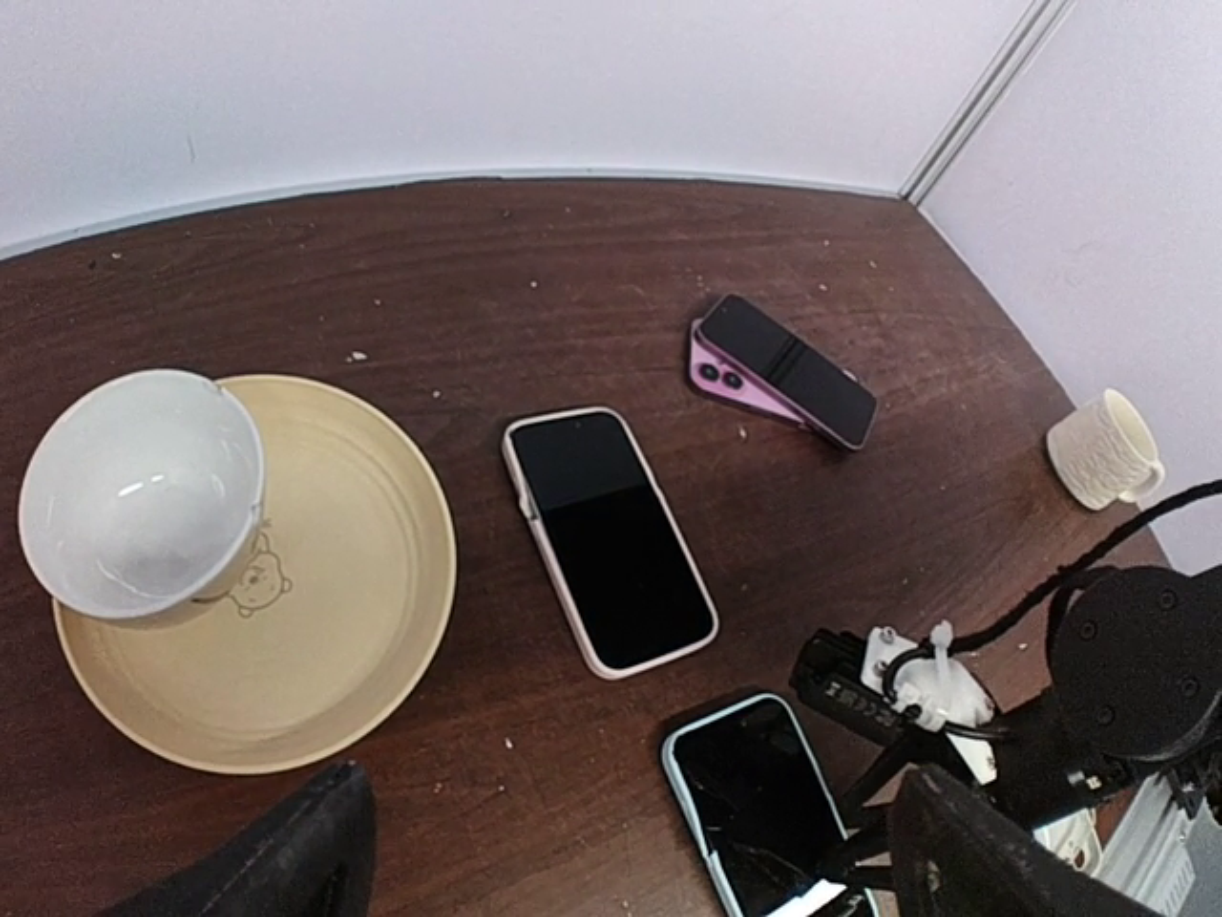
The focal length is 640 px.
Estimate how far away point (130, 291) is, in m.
0.33
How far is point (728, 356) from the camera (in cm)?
44.0
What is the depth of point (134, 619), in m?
0.19
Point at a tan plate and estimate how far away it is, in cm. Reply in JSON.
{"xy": [308, 654], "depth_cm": 26.2}
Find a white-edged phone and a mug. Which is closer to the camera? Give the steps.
White-edged phone: pixel (617, 558), depth ≈ 33.4 cm
Mug: pixel (1100, 449), depth ≈ 50.4 cm
Compare the depths: 33.4 < 50.4
Closer to the camera: white-edged phone
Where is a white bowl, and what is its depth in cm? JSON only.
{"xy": [142, 491], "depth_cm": 24.5}
